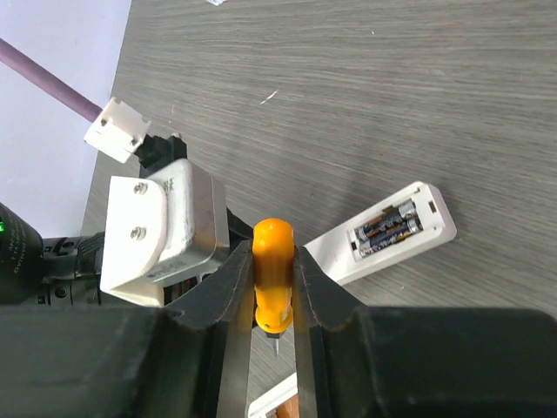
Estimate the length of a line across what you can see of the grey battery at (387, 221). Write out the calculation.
Actual size ≈ 4.2 cm
Edge pixels: (357, 238), (415, 206)
Size in pixels = √((415 - 357)² + (238 - 206)²) = 66 px
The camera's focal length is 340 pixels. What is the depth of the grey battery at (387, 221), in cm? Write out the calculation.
Depth = focal length · actual size / size in pixels = 340 · 4.2 / 66 = 21.6 cm
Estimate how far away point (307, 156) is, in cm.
29.4
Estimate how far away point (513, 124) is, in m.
0.193
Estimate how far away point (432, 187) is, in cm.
20.3
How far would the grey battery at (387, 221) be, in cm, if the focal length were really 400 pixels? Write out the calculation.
Depth = focal length · actual size / size in pixels = 400 · 4.2 / 66 = 25.5 cm
